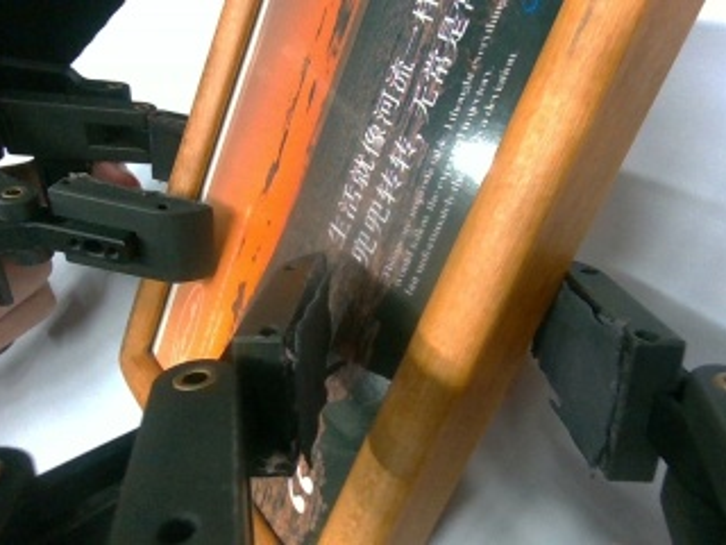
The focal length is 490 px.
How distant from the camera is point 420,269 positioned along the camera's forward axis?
0.087 metres

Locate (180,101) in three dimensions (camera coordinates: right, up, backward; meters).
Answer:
(-0.103, 0.097, -0.283)

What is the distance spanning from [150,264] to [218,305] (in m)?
0.023

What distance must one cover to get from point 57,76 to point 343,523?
0.191 m

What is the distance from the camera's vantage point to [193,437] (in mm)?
59

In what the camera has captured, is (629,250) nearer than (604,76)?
No

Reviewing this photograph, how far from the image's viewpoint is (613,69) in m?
0.065

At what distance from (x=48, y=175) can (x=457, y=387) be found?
0.180m

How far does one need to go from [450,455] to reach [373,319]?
28mm

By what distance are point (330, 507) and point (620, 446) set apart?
2.07 inches

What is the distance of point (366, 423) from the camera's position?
0.090m

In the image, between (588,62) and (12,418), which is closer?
(588,62)

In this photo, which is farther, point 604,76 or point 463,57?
point 463,57

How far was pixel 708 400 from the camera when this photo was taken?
0.195 ft

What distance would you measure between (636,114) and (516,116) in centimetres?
1.9

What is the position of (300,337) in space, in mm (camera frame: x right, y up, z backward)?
(-10, -10, -77)

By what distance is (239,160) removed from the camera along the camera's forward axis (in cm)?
15.1

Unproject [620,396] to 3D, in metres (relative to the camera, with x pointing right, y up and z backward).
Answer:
(0.037, -0.018, -0.069)

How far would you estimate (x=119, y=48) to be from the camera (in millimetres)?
363

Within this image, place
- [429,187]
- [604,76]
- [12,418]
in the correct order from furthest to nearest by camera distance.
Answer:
[12,418] > [429,187] > [604,76]

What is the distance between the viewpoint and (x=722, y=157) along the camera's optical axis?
0.120m

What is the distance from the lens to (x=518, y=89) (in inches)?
3.39

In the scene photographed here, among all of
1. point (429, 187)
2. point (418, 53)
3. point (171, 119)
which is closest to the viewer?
point (429, 187)
